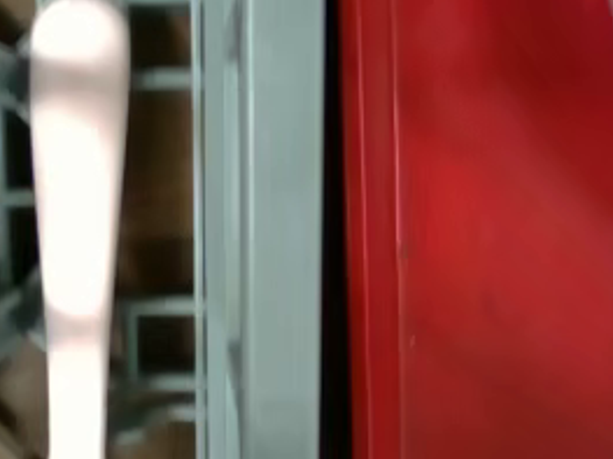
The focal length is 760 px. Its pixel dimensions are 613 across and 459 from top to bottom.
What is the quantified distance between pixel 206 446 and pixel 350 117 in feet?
0.30

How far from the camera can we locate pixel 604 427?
0.680 feet

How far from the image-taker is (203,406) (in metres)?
0.18

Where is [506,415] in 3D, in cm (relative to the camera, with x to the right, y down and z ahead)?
(5.2, 4.9, 20.4)

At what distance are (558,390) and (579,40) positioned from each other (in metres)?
0.09

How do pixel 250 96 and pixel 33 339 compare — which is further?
pixel 33 339

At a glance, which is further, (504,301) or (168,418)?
(504,301)

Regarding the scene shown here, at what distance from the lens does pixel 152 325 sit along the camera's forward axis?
7.08 inches

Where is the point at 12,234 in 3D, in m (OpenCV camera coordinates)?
(-0.069, 0.001, 0.170)

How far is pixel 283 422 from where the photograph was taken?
0.309 feet

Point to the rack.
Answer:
[250,217]

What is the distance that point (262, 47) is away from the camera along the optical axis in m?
0.09

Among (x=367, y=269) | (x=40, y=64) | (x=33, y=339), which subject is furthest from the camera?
(x=367, y=269)

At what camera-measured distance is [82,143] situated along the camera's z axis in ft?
0.51

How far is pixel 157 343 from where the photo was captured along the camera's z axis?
180 mm

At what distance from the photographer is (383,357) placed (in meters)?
0.20

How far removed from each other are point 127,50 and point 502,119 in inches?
3.67

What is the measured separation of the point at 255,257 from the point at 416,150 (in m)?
0.11

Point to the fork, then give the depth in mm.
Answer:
(78, 266), 157 mm
